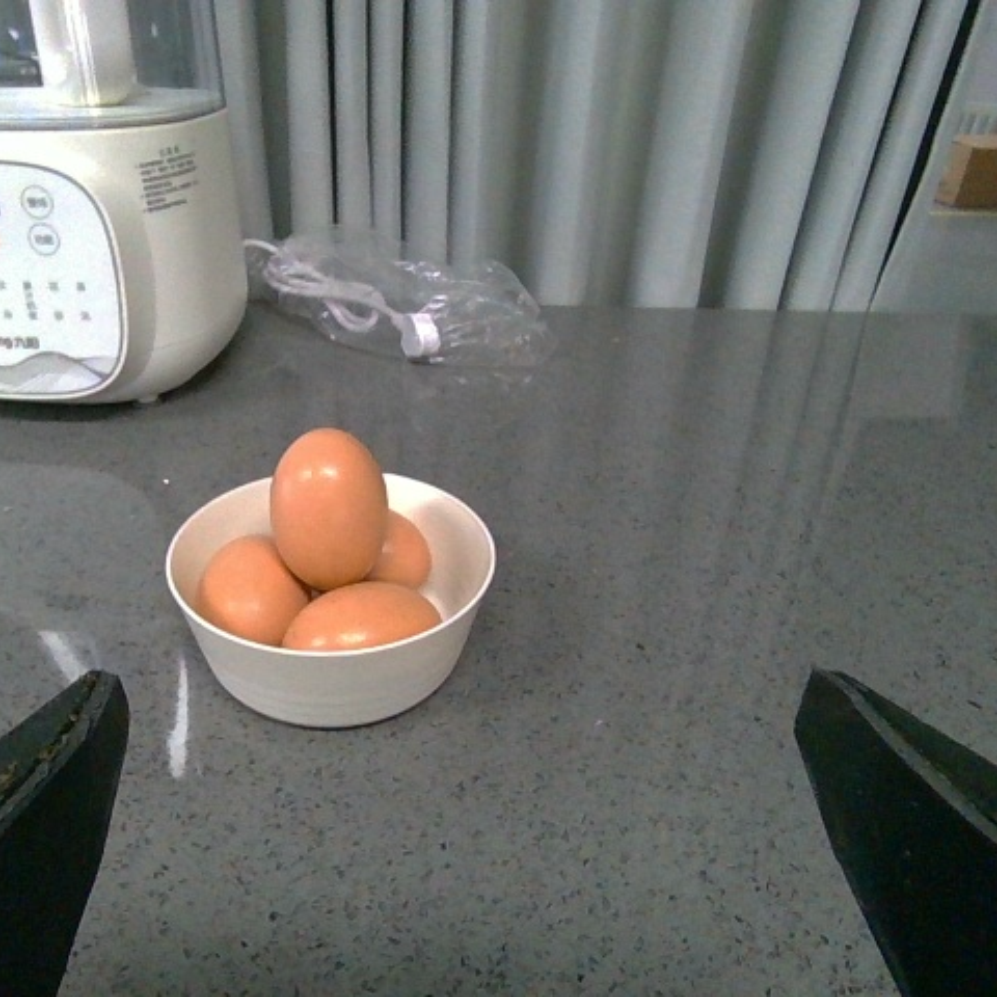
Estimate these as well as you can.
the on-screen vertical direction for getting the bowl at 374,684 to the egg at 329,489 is up
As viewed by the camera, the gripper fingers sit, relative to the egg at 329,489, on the right.
